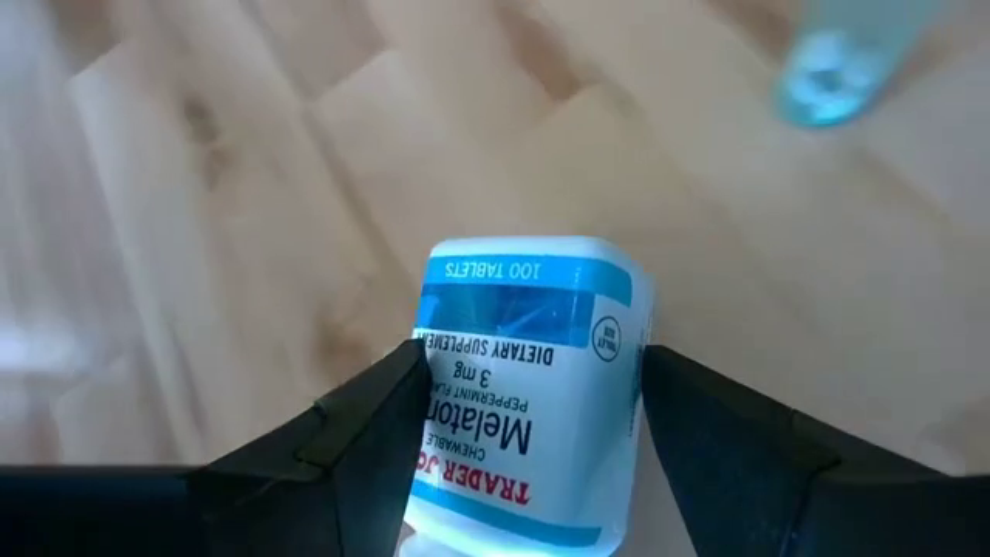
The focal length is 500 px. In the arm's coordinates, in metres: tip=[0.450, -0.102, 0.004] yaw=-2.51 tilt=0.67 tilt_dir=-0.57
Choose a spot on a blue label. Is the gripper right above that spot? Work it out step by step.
Blue label: at (551, 271)
Where the gripper would land: (544, 369)
Gap right in the image ≈ 0.005 m
Gap up in the image ≈ 0.016 m
Image right, in the arm's axes = (cos(yaw), sin(yaw)) = (cos(-2.51), sin(-2.51)) = (-0.807, -0.590)
Image up, in the arm's axes = (-sin(yaw), cos(yaw)) = (0.590, -0.807)
Move = gap right × image right + gap up × image up = 0.005 × (-0.807, -0.590) + 0.016 × (0.590, -0.807) = (0.005, -0.016) m
Goal = tip + move = (0.450, -0.102) + (0.005, -0.016) = (0.455, -0.118) m
Length of the move = √(0.005² + (-0.016)²) = 0.017 m
Lined up (within 0.02 m)? 0.017 < 0.02, so yes
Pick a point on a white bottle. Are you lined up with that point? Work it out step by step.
White bottle: at (534, 302)
Where the gripper would land: (544, 369)
Gap right in the image ≈ 0.003 m
Gap up in the image ≈ 0.010 m
Image right, in the arm's axes = (cos(yaw), sin(yaw)) = (cos(-2.51), sin(-2.51)) = (-0.807, -0.590)
Image up, in the arm's axes = (-sin(yaw), cos(yaw)) = (0.590, -0.807)
Move = gap right × image right + gap up × image up = 0.003 × (-0.807, -0.590) + 0.010 × (0.590, -0.807) = (0.003, -0.010) m
Goal = tip + move = (0.450, -0.102) + (0.003, -0.010) = (0.453, -0.112) m
Length of the move = √(0.003² + (-0.010)²) = 0.010 m
Lined up (within 0.02 m)? 0.010 < 0.02, so yes
